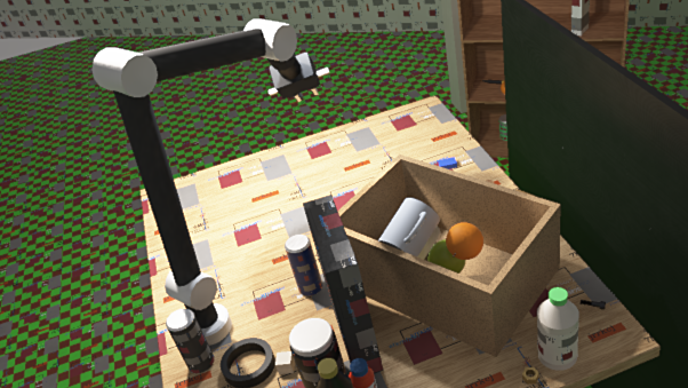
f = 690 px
Find the depth of the mug at pixel column 410, row 227.
Answer:
about 1.27 m
Camera-to-surface at column 637, row 199 range?
Answer:
about 1.54 m
what depth is the surface at column 613, row 199 at
Answer:
about 1.65 m
Farther one, the surface at column 445, row 300 or the surface at column 234, row 220?
Answer:
the surface at column 234, row 220
What's the depth of the surface at column 279, row 87 in this frame?
Answer:
about 1.39 m
Check whether the distance from the camera to the surface at column 406, row 227 exceeds 0.89 m. (Y/N)
Answer:
Y
Tell me how far into the scene the surface at column 319, row 333 sits, measured from the camera.
Answer:
about 1.21 m
Give the 3D distance separating the surface at column 319, row 333 and the mug at pixel column 410, row 227.
Answer:
about 0.26 m
